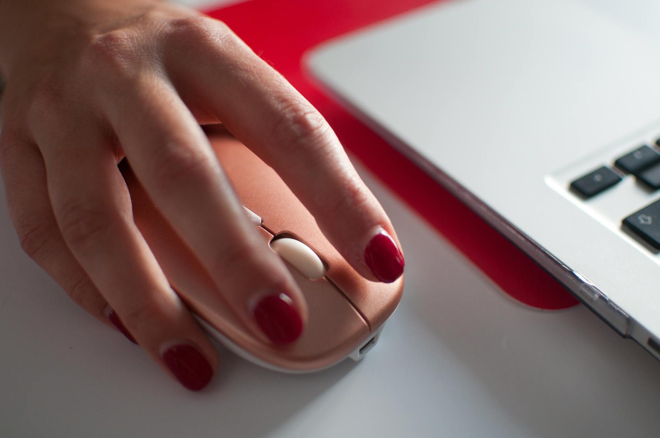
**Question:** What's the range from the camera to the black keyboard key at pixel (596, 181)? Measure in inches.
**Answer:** 9.3 inches

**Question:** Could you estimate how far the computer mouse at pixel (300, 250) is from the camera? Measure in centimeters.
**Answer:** 21.4 centimeters

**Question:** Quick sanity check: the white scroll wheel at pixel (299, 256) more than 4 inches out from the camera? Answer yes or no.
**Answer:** yes

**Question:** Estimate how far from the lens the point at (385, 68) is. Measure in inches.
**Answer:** 12.0 inches

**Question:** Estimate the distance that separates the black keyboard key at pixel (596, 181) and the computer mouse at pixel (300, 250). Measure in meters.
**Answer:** 0.099 meters

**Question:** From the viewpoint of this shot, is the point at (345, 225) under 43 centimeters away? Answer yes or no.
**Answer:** yes

